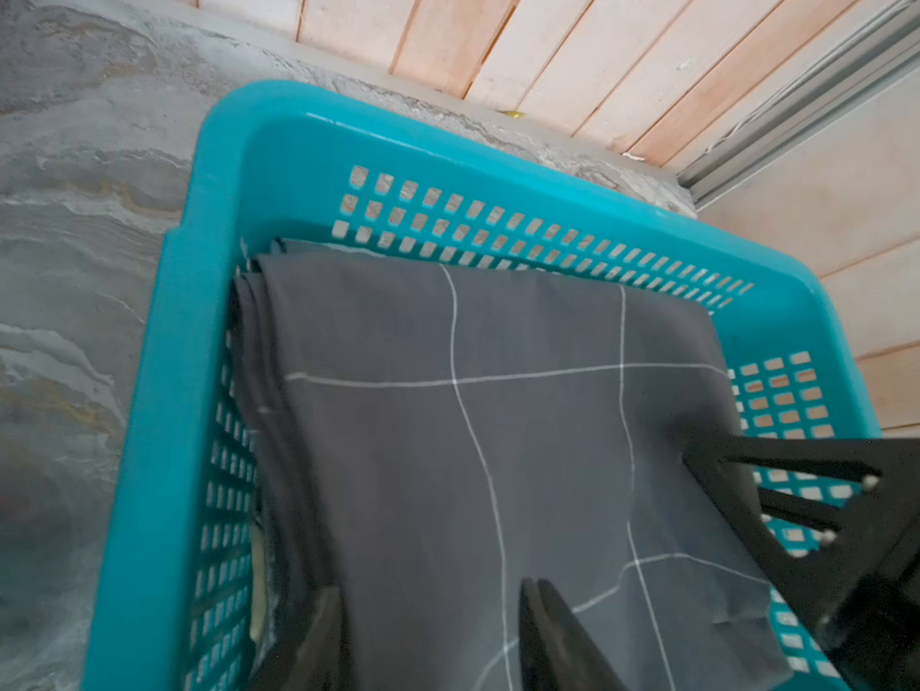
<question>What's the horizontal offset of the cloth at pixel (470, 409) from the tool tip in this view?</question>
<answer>Right: 0.6 in.</answer>
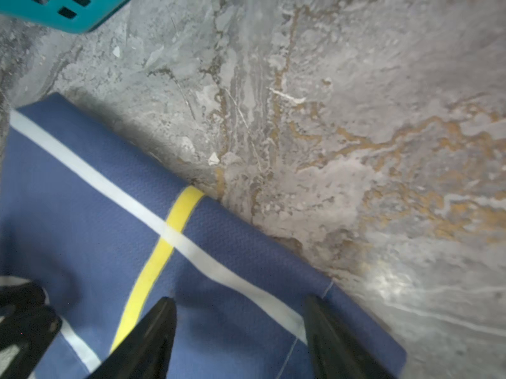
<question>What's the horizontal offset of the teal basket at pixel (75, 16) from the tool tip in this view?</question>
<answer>Left: 3.7 in.</answer>
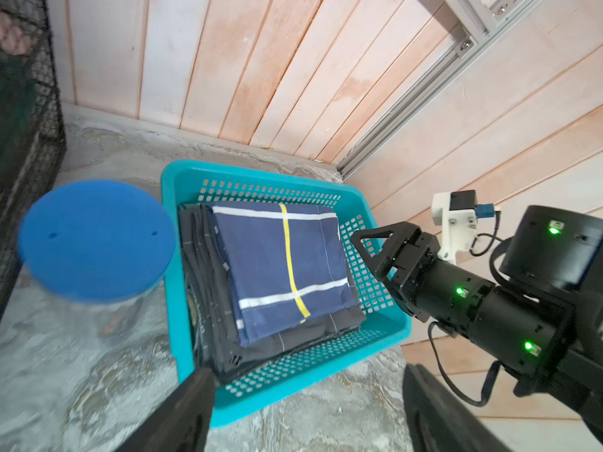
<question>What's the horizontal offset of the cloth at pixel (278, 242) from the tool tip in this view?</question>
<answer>Left: 1.7 in.</answer>
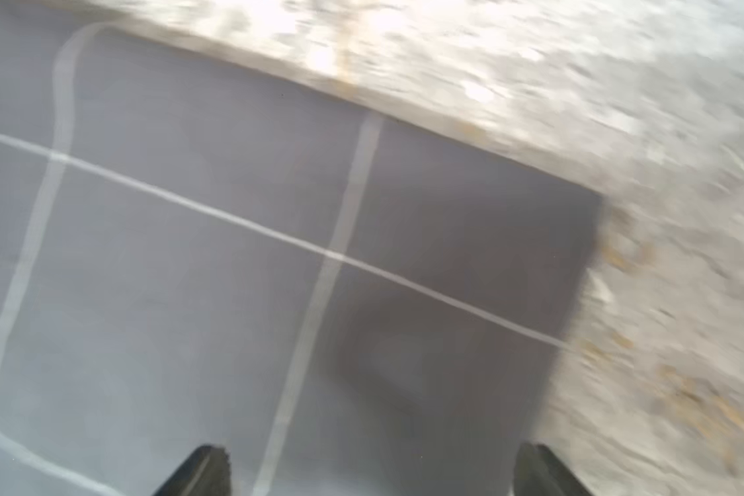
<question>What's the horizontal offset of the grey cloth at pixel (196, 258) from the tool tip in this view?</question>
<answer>Left: 2.4 in.</answer>
